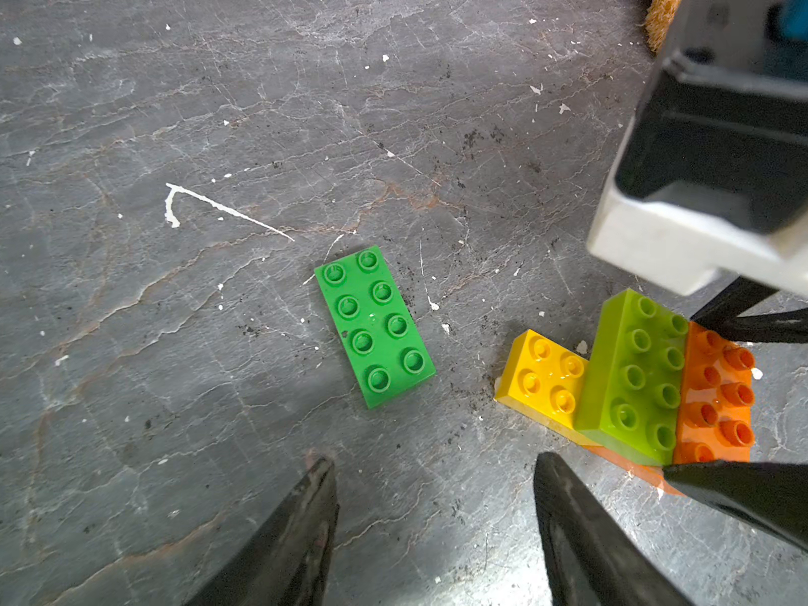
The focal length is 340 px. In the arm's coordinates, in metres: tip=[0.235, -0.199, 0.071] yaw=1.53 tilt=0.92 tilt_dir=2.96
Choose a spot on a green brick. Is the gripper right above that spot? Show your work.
Green brick: pixel (375, 325)
Spot straight below the gripper: (414, 473)
Offset right in the picture ≈ -0.021 m
Offset up in the picture ≈ 0.055 m
Picture right, in the arm's axes = (cos(yaw), sin(yaw)) = (cos(1.53), sin(1.53)) = (0.041, 0.999)
Picture up, in the arm's axes = (-sin(yaw), cos(yaw)) = (-0.999, 0.041)
Move = offset right * picture right + offset up * picture up = -0.021 * (0.041, 0.999) + 0.055 * (-0.999, 0.041) = (-0.056, -0.019) m
Target = tip + move = (0.235, -0.199) + (-0.056, -0.019) = (0.179, -0.218) m
Length of the move = sqrt((-0.056)^2 + (-0.019)^2) = 0.059 m
Lined up (within 0.02 m)? 0.059 >= 0.02, so no
